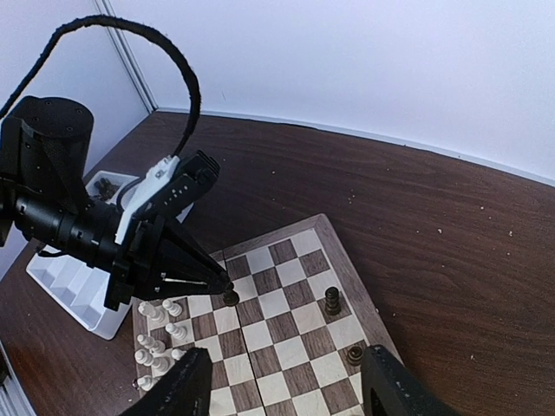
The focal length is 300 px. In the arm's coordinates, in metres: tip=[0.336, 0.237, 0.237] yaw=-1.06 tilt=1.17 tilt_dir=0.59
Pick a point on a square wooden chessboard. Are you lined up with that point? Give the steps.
Square wooden chessboard: pixel (278, 350)
Spot straight below the gripper: (327, 402)
Offset right in the picture ≈ -0.047 m
Offset up in the picture ≈ 0.059 m
Picture right, in the arm's axes = (cos(yaw), sin(yaw)) = (cos(-1.06), sin(-1.06)) = (0.489, -0.872)
Picture up, in the arm's axes = (-sin(yaw), cos(yaw)) = (0.872, 0.489)
Move = offset right * picture right + offset up * picture up = -0.047 * (0.489, -0.872) + 0.059 * (0.872, 0.489) = (0.028, 0.070) m
Target = tip + move = (0.336, 0.237) + (0.028, 0.070) = (0.364, 0.307) m
Length of the move = sqrt(0.028^2 + 0.070^2) = 0.075 m
Lined up (within 0.02 m)? 0.075 >= 0.02, so no
